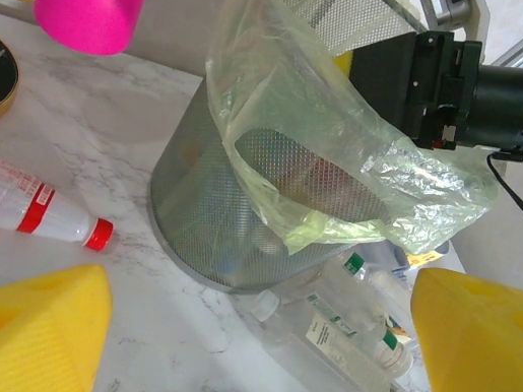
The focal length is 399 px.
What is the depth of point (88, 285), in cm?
8.4
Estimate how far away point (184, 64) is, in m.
0.628
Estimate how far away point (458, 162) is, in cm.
24.0
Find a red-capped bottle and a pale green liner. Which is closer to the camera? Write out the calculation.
Red-capped bottle: pixel (5, 196), depth ~ 32.6 cm
Pale green liner: pixel (422, 185), depth ~ 23.2 cm
Compare the depths: 23.2 < 32.6
Closer: pale green liner
